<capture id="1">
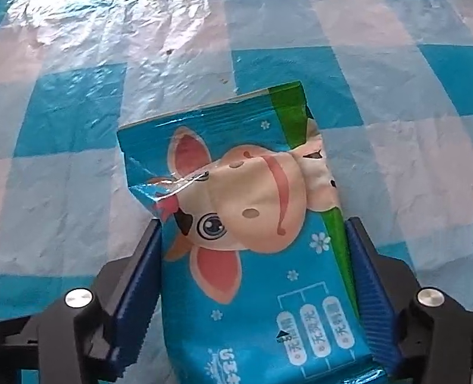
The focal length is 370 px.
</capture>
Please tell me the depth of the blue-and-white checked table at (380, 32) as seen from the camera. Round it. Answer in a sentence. The blue-and-white checked table at (380, 32) has a depth from the camera of 19 centimeters.
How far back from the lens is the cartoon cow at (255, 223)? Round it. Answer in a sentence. From the viewpoint of this photo, the cartoon cow at (255, 223) is 11 centimeters away.
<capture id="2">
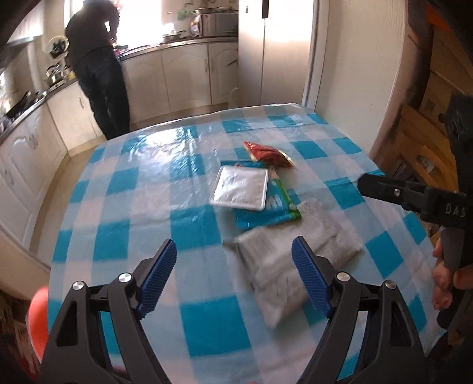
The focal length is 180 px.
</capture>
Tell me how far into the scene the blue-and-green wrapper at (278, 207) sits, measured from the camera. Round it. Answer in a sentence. The blue-and-green wrapper at (278, 207) is at a depth of 20 centimeters.
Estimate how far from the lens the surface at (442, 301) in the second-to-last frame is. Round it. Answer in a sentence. The camera is separated from the surface at (442, 301) in the second-to-last frame by 7 centimeters.
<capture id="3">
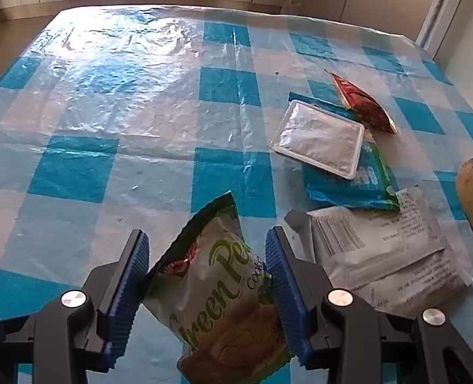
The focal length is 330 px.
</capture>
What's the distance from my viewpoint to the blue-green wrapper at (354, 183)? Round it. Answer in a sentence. The blue-green wrapper at (354, 183) is at a depth of 22 centimeters.
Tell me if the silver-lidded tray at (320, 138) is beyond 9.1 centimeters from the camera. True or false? True.
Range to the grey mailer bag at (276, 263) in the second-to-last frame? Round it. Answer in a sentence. The grey mailer bag at (276, 263) in the second-to-last frame lies at roughly 15 centimeters from the camera.
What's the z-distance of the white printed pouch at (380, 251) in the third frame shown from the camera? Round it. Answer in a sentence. The white printed pouch at (380, 251) in the third frame shown appears at a camera distance of 18 centimeters.
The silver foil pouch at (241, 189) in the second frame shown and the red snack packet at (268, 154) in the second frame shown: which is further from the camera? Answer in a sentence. Between the silver foil pouch at (241, 189) in the second frame shown and the red snack packet at (268, 154) in the second frame shown, the more distant from the lens is the red snack packet.
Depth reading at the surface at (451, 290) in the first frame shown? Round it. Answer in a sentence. The camera depth at the surface at (451, 290) in the first frame shown is 12 centimeters.
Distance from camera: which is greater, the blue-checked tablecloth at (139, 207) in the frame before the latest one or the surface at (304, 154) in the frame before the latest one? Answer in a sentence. Comparing the blue-checked tablecloth at (139, 207) in the frame before the latest one with the surface at (304, 154) in the frame before the latest one, the object at greater depth is the surface at (304, 154) in the frame before the latest one.
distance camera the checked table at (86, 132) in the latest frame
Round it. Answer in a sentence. The z-distance from the camera to the checked table at (86, 132) in the latest frame is 22 centimeters.
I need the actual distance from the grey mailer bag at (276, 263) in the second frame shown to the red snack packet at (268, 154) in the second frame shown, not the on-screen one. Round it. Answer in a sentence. The real-world distance between the grey mailer bag at (276, 263) in the second frame shown and the red snack packet at (268, 154) in the second frame shown is approximately 15 centimeters.
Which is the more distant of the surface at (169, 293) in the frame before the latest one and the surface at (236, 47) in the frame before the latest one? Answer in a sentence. Between the surface at (169, 293) in the frame before the latest one and the surface at (236, 47) in the frame before the latest one, the more distant from the lens is the surface at (236, 47) in the frame before the latest one.
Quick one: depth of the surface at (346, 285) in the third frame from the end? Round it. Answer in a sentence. The surface at (346, 285) in the third frame from the end appears at a camera distance of 10 centimeters.
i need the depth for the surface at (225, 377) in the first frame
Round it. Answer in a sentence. Looking through the camera, the surface at (225, 377) in the first frame is about 9 centimeters away.
